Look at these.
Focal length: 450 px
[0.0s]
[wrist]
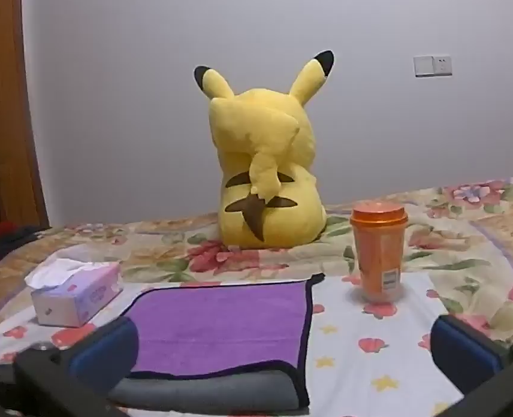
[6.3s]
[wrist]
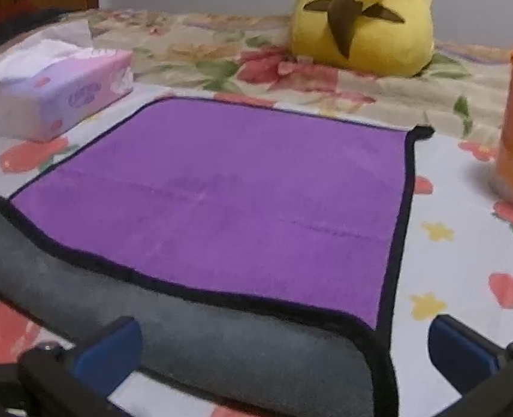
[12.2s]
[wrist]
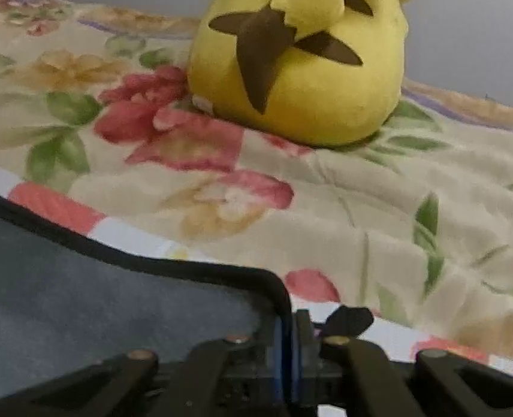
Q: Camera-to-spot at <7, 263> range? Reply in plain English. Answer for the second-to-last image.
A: The spot at <7, 263> sits 24.0 centimeters from the camera.
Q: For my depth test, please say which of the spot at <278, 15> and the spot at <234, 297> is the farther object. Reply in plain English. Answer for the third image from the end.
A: As for the spot at <278, 15> and the spot at <234, 297>, the farther away is the spot at <278, 15>.
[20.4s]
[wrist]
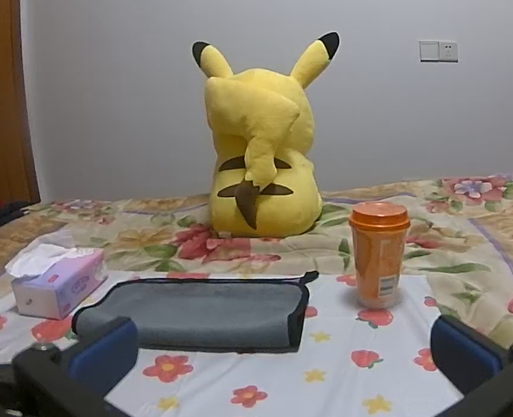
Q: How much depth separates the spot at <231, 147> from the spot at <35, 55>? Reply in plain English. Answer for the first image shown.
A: The extra depth of the spot at <35, 55> over the spot at <231, 147> is 109.0 centimeters.
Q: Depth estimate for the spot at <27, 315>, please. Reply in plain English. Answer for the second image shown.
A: The camera's distance to the spot at <27, 315> comes out to 23.1 centimeters.
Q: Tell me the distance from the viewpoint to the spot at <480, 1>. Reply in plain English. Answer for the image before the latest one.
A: Seen from the camera, the spot at <480, 1> lies at a depth of 114.1 centimeters.
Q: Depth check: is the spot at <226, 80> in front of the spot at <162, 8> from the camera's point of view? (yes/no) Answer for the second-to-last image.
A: yes
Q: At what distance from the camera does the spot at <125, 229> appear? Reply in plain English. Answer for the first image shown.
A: The range from the camera to the spot at <125, 229> is 127.2 centimeters.
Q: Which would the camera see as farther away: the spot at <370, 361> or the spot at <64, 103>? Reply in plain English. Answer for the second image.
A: Comparing how far the spot at <370, 361> and the spot at <64, 103> are from the camera, the farther is the spot at <64, 103>.
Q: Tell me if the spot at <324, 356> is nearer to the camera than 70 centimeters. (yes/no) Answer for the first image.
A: yes
